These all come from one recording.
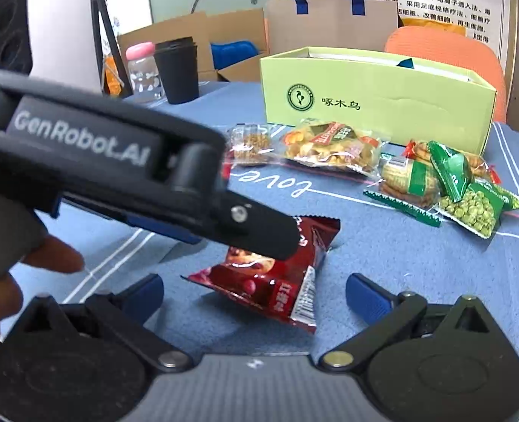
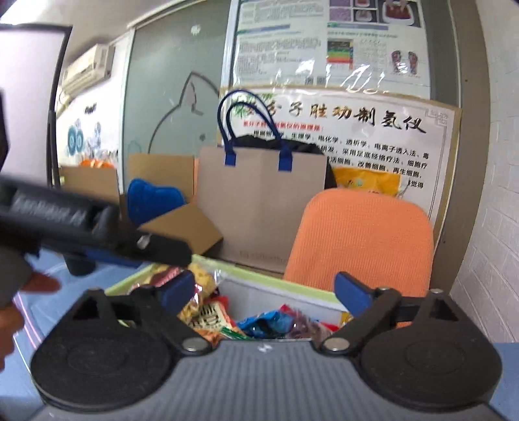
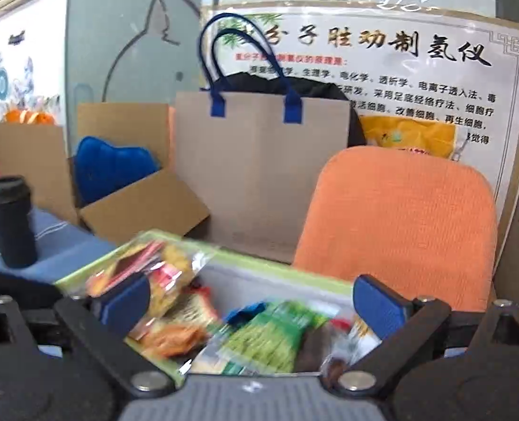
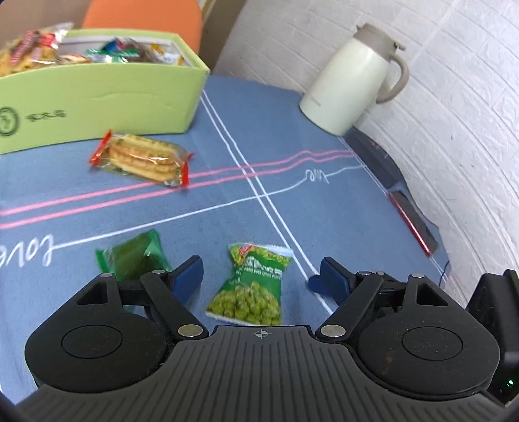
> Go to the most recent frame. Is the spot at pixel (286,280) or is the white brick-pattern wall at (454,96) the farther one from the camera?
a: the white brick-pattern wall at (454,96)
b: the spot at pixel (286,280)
a
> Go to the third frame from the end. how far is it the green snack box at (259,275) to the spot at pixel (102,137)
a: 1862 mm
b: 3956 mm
a
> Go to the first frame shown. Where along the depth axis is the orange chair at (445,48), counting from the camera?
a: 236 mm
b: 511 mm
b
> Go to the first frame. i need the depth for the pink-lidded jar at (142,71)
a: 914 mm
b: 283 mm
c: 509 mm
c
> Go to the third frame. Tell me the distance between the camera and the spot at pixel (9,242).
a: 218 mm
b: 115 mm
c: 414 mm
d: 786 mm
c
